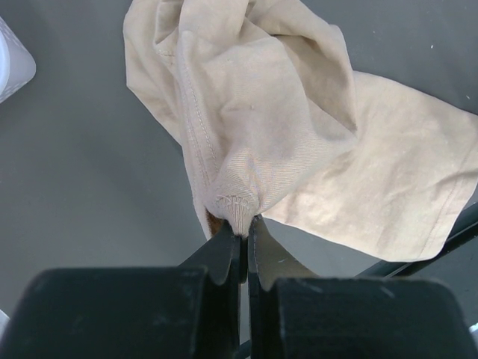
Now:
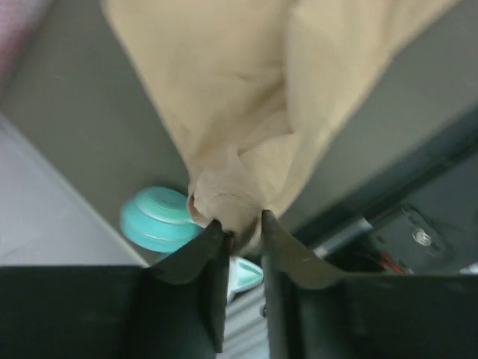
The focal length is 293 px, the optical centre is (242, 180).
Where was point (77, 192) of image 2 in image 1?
out of view
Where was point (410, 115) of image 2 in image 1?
[343, 257]
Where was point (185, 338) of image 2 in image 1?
on the gripper
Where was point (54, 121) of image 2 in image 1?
out of view
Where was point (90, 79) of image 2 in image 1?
[31, 186]
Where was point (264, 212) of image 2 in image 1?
on the gripper
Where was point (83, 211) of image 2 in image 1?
out of view
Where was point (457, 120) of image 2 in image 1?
[374, 263]
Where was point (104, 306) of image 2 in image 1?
on the gripper
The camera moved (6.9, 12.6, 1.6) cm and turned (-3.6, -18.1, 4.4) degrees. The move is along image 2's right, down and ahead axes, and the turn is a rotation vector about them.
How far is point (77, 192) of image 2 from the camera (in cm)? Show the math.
In image 1: out of view, so can't triangulate
Depth ≈ 43.2 cm
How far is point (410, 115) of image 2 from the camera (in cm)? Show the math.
In image 1: (343, 257)
Lens distortion: small
Corrected for the turn = (343, 257) rotated by (3.6, 18.1, -4.4) degrees = (467, 237)
Disparity in y = 237 − 115 = 122 px
Pixels from centre = 237 − 180 = 57 px
Depth = (focal length × move down − pixels from centre × move ahead) ÷ disparity = (293 × 12.6 − 57 × 1.6) ÷ 122 = (3691.8 − 91.2) ÷ 122 = 3600.6 ÷ 122 = 29.5 cm
